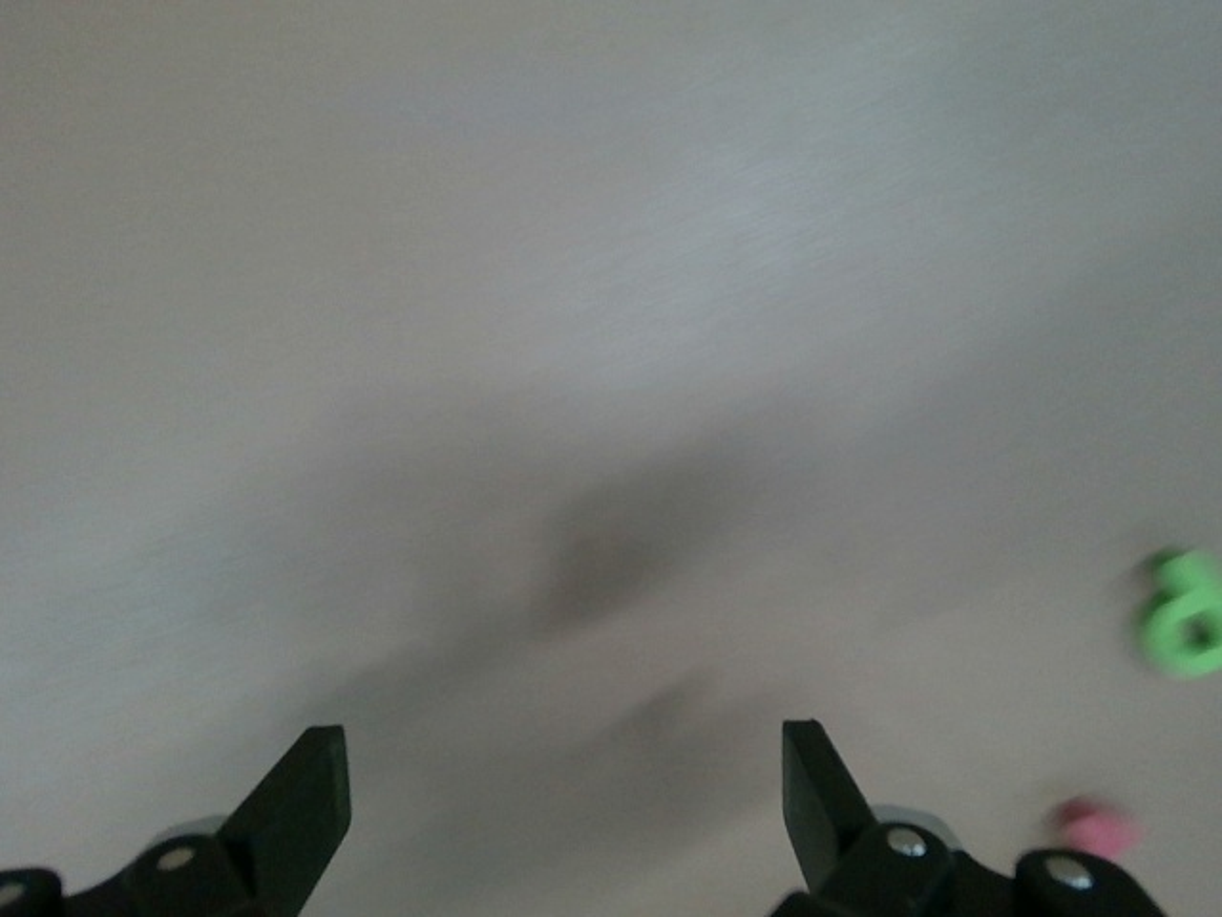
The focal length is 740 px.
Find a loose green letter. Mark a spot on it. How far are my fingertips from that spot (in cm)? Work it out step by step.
Where the fingertips would meet: at (567, 730), depth ≈ 16.4 cm
Loose green letter: at (1188, 610), depth ≈ 20.7 cm
Forward = object depth - fingertip depth = 20.7 - 16.4 = 4.3 cm
Right of the fingertips ≈ 17.3 cm
Down from the fingertips ≈ -1.8 cm
Total distance = √(forward² + right² + down²) = √(4.3² + 17.3² + (-1.8)²) = 17.9 cm
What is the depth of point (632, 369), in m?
0.20
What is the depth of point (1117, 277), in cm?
19.9
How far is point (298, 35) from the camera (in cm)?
18.2
